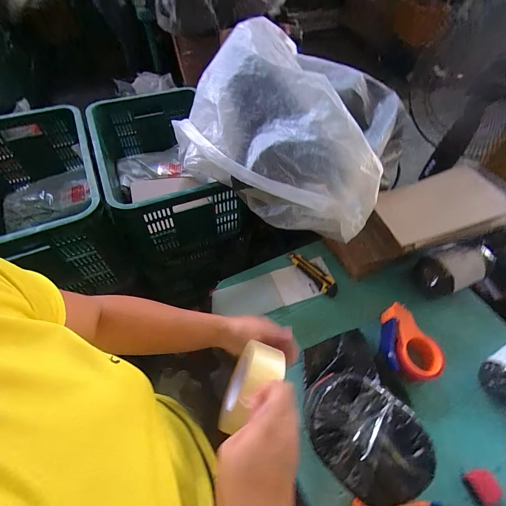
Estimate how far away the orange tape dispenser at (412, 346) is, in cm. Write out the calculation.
Edges: (382, 313), (436, 377)
True span ≈ 18.9 cm
Apparent span = √((436 - 382)² + (377 - 313)²) = 84 px
Focal length ≈ 280 px
Distance from the camera = focal length · true span / apparent span = 280 · 18.9 / 84 = 63.0 cm
